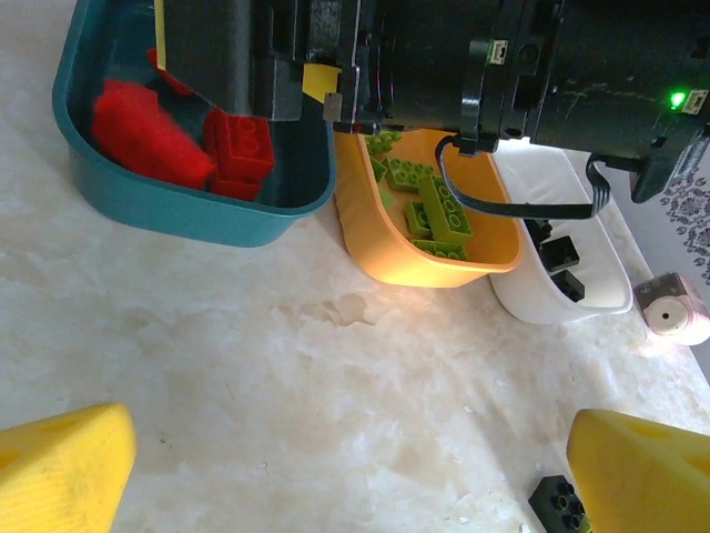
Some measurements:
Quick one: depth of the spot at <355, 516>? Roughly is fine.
Roughly 27 cm from the viewpoint.
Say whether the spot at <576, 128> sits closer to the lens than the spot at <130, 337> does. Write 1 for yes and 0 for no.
1
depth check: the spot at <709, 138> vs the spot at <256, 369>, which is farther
Farther: the spot at <256, 369>
